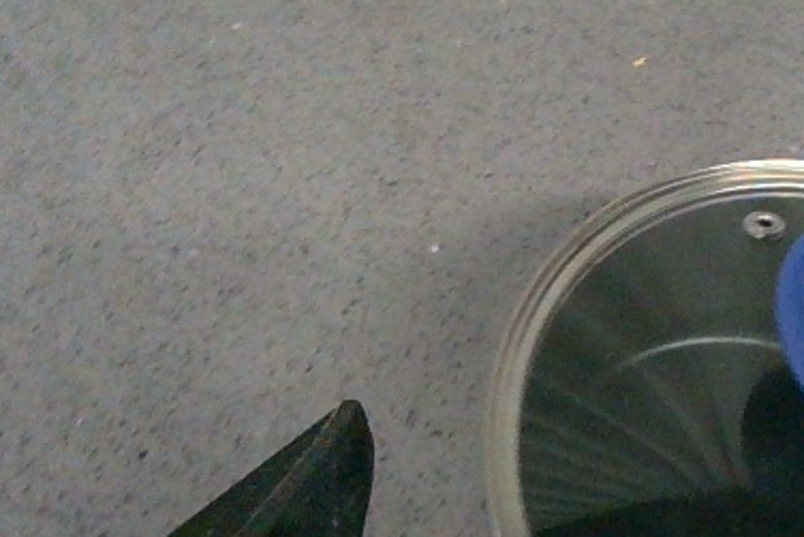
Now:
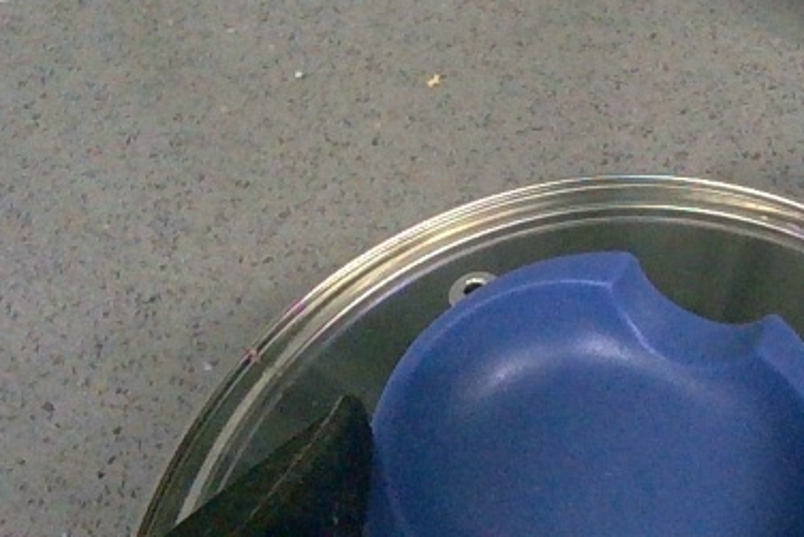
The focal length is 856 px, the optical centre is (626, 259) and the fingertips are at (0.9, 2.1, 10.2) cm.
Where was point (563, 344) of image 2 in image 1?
out of view
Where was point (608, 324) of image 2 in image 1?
out of view
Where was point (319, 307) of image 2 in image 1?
[620, 213]
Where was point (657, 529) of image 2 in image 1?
out of view
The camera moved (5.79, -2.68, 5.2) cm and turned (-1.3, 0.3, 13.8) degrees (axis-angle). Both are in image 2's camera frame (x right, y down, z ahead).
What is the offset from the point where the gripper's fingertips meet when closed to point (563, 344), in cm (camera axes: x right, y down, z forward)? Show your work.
Same point in image 1: out of view, so can't triangulate
Depth: about 11.7 cm
Right of the camera = (x - centre x) * depth / focal length = (563 - 626) * 11.7 / 856 = -0.9 cm
Down from the camera = (y - centre y) * depth / focal length = (344 - 259) * 11.7 / 856 = 1.2 cm
From the fingertips = (right, down, depth) - fingertips = (-0.9, 1.2, 11.7) - (0.9, 2.1, 10.2) = (-1.8, -0.9, 1.5) cm
Between the fingers? no
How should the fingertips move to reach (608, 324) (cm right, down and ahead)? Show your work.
Same point in image 1: out of view, so can't triangulate
Depth: about 11.8 cm
Right of the camera = (x - centre x) * depth / focal length = (608 - 626) * 11.8 / 856 = -0.2 cm
Down from the camera = (y - centre y) * depth / focal length = (324 - 259) * 11.8 / 856 = 0.9 cm
From the fingertips = (right, down, depth) - fingertips = (-0.2, 0.9, 11.8) - (0.9, 2.1, 10.2) = (-1.1, -1.2, 1.6) cm
Between the fingers? no
